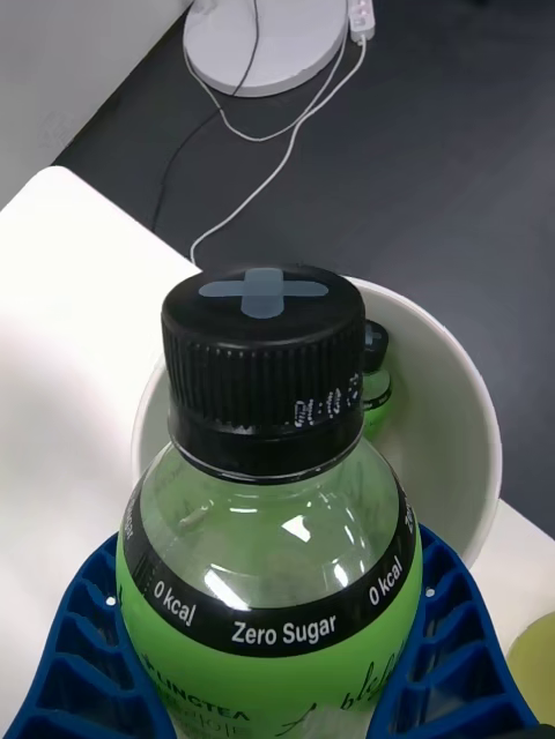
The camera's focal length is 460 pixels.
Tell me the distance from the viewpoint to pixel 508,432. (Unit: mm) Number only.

1110

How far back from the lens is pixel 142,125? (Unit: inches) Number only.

61.9

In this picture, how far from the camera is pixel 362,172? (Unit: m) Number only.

1.368

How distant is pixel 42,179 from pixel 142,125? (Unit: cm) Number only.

111.2

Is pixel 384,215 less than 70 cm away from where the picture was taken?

No

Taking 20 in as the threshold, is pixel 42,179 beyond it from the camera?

Yes

